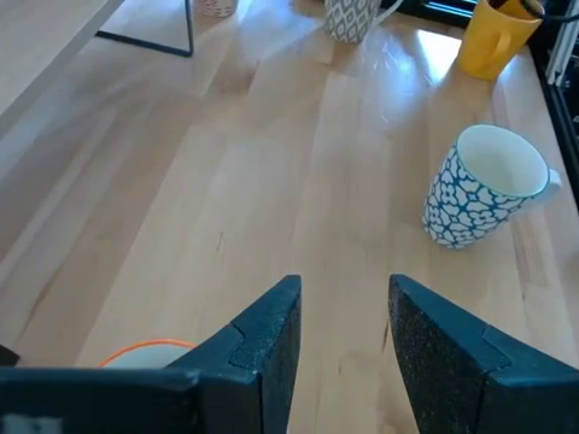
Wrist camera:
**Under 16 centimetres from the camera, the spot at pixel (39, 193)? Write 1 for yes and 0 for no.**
0

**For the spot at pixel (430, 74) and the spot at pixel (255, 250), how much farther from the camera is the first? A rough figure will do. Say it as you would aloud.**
twenty centimetres

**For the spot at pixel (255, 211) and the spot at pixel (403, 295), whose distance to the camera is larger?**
the spot at pixel (255, 211)

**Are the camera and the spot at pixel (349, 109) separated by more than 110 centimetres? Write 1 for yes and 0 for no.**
0

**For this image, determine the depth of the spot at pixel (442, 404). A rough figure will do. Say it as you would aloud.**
seven centimetres

